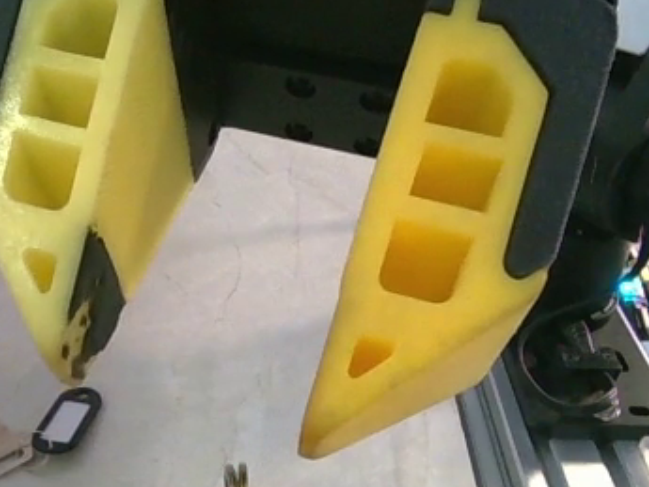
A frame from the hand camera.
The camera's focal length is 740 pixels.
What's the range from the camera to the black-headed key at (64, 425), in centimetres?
Approx. 32.8 centimetres
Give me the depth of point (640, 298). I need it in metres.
Approx. 0.458 metres
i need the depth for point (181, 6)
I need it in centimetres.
Approx. 12.5 centimetres
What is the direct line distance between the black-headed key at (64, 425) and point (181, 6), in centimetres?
Approx. 25.7 centimetres
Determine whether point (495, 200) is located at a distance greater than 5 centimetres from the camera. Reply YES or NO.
YES
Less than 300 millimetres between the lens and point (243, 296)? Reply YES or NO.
NO
